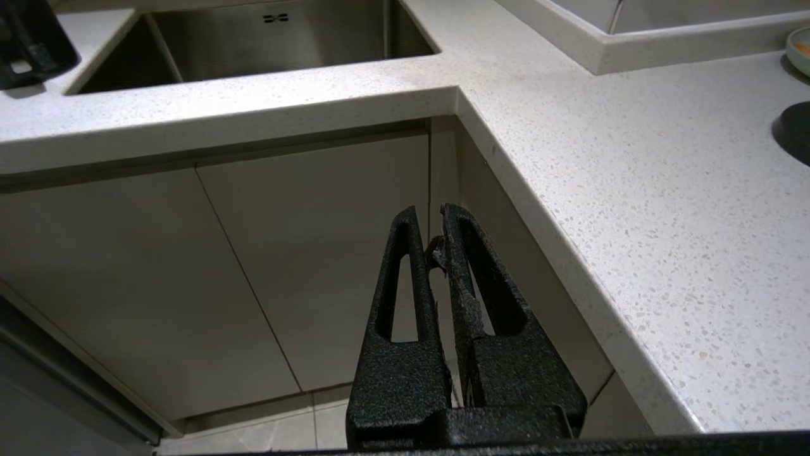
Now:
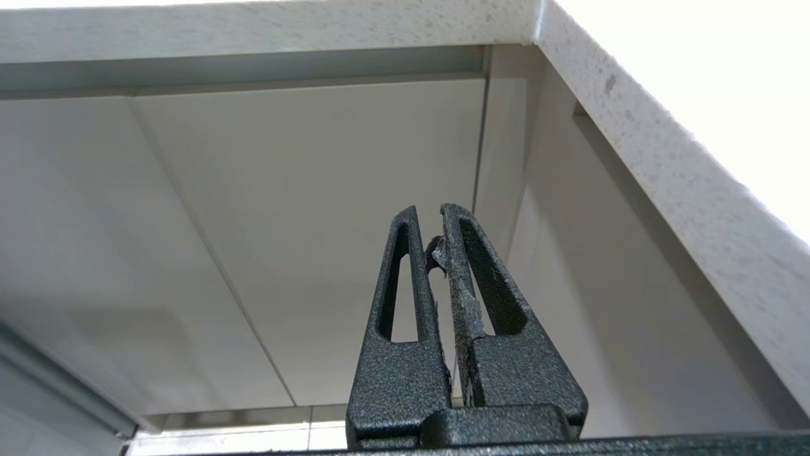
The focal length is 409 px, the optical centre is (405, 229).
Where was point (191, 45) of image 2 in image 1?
[245, 135]
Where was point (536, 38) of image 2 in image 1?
[456, 112]
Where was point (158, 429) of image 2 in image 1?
[181, 433]
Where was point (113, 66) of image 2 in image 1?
[187, 151]
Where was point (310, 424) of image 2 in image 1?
[314, 407]
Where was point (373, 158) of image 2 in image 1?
[359, 189]
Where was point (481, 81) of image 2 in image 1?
[425, 135]
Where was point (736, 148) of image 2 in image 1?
[538, 185]
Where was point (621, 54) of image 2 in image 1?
[496, 136]
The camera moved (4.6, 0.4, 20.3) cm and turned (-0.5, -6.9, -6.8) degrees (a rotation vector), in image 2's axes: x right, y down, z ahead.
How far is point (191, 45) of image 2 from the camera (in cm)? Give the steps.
In image 1: (245, 135)
Lens distortion: small
Without the rotation = (245, 135) rotated by (0.5, 6.9, 6.8) degrees = (311, 120)
Parallax in x = 311 - 191 = 120 px
Pixels from centre = 311 - 405 = -94 px
Depth = (focal length * move right - pixels from centre * move ahead) / parallax = (409 * 4.6 - (-94) * 20.3) / 120 = (1881.4 - (-1908.2)) / 120 = 3789.6 / 120 = 31.6 cm
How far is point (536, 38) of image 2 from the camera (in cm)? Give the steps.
In image 1: (456, 112)
Lens distortion: small
Without the rotation = (456, 112) rotated by (0.5, 6.9, 6.8) degrees = (521, 115)
Parallax in y = 115 - 38 = 77 px
Pixels from centre = 115 - 229 = -114 px
Depth = (focal length * move down - pixels from centre * move ahead) / parallax = (409 * 0.4 - (-114) * 20.3) / 77 = (163.6 - (-2314.2)) / 77 = 2477.8 / 77 = 32.2 cm
